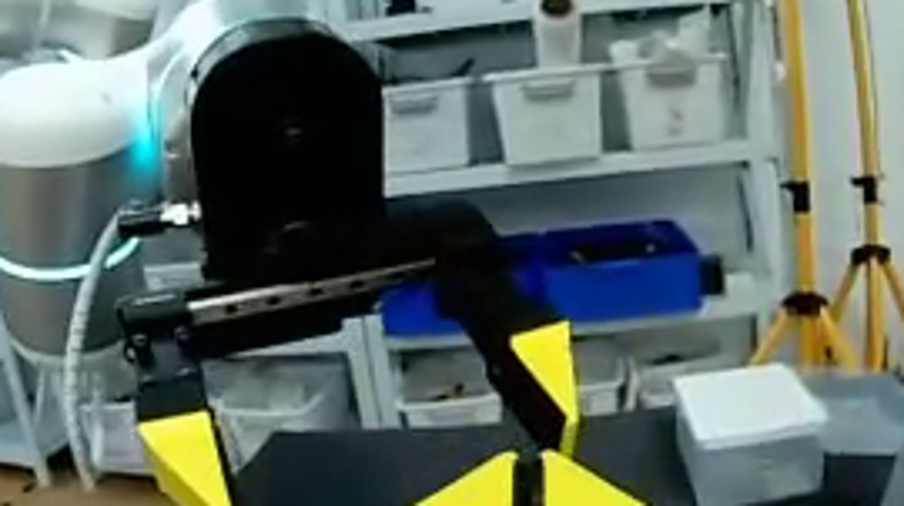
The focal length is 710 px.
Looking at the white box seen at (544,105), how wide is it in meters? 0.26
